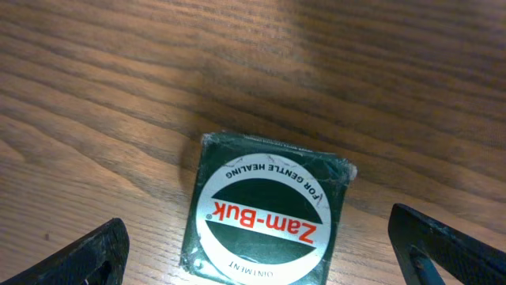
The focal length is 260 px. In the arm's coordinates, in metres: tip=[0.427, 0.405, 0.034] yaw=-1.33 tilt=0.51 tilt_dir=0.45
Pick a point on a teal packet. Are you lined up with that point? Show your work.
Teal packet: pixel (271, 185)
Spot straight below the gripper: (253, 227)
Error right in the image: about 0.007 m
Error up in the image: about 0.018 m
Image right, in the arm's axes = (cos(yaw), sin(yaw)) = (cos(-1.33), sin(-1.33)) = (0.238, -0.971)
Image up, in the arm's axes = (-sin(yaw), cos(yaw)) = (0.971, 0.238)
Move = error right * image right + error up * image up = 0.007 * (0.238, -0.971) + 0.018 * (0.971, 0.238) = (0.019, -0.003) m
Target = tip + move = (0.427, 0.405) + (0.019, -0.003) = (0.446, 0.402) m
Length of the move = sqrt(0.019^2 + (-0.003)^2) = 0.019 m
Lined up (within 0.02 m)? 0.019 < 0.02, so yes
